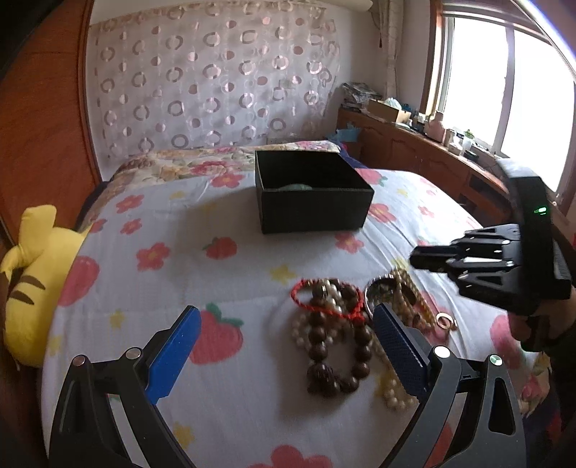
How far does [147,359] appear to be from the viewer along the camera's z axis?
2.42 inches

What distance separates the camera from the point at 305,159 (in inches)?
12.49

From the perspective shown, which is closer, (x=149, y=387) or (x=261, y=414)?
(x=149, y=387)

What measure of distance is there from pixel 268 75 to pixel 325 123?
0.78 metres

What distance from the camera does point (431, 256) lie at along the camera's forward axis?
0.610ft

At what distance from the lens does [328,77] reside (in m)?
1.69

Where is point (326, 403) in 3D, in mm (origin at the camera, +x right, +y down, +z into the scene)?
(27, 109, 123)

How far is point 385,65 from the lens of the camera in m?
1.47

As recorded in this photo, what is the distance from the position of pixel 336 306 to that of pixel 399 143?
1.71 m

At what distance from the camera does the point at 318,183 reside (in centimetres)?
33.7

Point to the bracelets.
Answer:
(335,324)

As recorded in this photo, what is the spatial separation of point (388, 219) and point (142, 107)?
6.891 ft

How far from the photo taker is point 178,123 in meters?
1.58

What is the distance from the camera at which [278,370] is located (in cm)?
14.0

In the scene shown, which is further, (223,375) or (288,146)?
(288,146)

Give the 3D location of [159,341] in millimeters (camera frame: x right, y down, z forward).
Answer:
(-52, 39, 73)

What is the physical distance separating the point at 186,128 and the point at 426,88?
86.49 inches

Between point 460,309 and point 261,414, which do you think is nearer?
point 261,414
